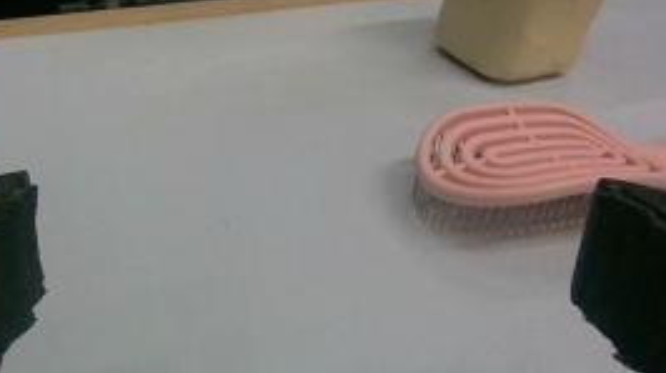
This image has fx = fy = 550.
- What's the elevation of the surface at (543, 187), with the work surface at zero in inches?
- about 1.4 inches
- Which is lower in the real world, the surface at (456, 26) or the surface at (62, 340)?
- the surface at (62, 340)
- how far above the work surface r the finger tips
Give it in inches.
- about 3.7 inches
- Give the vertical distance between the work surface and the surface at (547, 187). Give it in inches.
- about 1.4 inches
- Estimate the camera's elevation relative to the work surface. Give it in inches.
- about 6.6 inches
